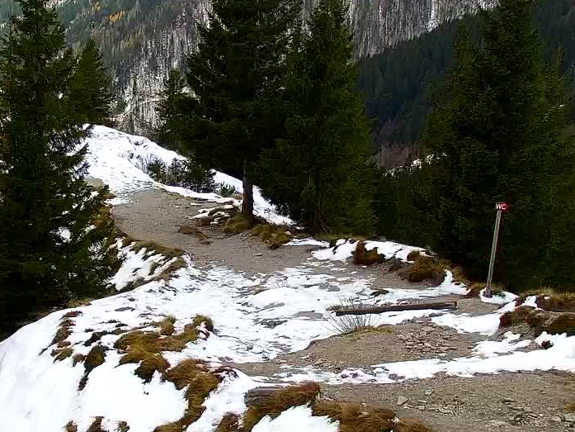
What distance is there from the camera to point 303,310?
13286 mm

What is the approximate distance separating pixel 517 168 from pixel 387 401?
37.9 ft

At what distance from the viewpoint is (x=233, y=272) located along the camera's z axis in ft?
55.5

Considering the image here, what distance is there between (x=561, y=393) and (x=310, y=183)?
12.3 m

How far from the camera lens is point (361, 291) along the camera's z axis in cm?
1416

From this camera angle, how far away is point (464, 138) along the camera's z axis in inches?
699

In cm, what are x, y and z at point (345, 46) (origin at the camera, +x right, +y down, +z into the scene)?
(192, -587, 2010)

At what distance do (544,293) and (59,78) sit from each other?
13.0m

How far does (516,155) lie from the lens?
17205 mm

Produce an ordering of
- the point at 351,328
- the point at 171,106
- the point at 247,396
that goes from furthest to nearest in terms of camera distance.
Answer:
the point at 171,106 → the point at 351,328 → the point at 247,396

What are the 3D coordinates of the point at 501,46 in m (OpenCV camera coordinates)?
(6.14, -4.94, 17.69)

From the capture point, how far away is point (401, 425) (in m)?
6.86

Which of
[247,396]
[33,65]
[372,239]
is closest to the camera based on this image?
[247,396]

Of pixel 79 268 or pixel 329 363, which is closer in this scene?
pixel 329 363

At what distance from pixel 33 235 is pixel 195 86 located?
9418 millimetres

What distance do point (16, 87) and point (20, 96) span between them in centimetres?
28

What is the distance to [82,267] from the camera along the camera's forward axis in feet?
49.5

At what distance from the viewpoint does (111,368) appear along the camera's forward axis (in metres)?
9.88

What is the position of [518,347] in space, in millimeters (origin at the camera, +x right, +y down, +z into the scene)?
(3777, 2189, 10183)

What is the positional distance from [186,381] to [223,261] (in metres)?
9.22

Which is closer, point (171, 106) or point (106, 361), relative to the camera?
point (106, 361)

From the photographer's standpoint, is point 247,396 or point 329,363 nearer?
point 247,396

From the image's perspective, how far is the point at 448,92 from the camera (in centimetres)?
2036
